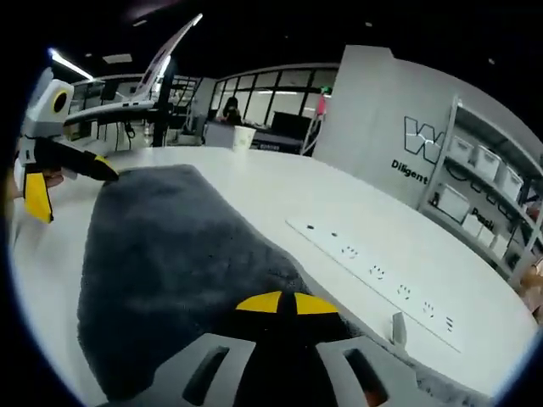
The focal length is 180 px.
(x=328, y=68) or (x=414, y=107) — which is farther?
(x=328, y=68)

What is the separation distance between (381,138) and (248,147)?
215.8 centimetres

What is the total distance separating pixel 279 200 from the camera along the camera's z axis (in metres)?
0.293

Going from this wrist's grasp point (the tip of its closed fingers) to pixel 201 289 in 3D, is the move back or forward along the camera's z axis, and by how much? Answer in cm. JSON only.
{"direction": "back", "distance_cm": 2.8}

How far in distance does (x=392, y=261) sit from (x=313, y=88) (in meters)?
3.868

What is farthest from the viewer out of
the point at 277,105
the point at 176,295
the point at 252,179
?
the point at 277,105

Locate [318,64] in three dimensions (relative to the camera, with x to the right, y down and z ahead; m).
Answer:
(0.748, -3.011, 2.690)

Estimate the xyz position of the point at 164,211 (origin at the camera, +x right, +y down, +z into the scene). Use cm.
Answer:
(-12.4, 0.0, 16.0)

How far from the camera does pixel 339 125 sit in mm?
2282

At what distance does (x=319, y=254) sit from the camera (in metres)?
0.190

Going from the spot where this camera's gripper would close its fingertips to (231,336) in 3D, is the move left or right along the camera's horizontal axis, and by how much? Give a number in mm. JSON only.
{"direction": "left", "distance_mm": 33}

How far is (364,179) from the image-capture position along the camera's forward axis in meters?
2.281

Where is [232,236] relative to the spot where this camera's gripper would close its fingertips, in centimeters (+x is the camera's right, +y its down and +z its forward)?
(-5.8, -3.2, 3.9)

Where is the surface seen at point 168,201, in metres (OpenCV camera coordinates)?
(-0.131, -0.012, 0.178)

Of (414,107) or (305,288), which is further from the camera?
(414,107)

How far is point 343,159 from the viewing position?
2402 mm

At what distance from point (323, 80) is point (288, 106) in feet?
3.325

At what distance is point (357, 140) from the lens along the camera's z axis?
219.6cm

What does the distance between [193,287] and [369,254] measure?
20.7cm

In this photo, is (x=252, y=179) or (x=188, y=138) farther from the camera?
(x=188, y=138)

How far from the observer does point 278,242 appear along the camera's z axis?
0.190 metres

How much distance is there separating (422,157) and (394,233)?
2174 mm

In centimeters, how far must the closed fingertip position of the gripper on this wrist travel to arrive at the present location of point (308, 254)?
6.1

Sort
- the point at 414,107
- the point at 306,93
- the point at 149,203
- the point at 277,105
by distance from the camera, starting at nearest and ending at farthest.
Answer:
the point at 149,203, the point at 414,107, the point at 306,93, the point at 277,105

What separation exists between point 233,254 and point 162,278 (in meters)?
0.059

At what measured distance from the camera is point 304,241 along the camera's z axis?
0.677 feet

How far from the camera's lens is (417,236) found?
1.075ft
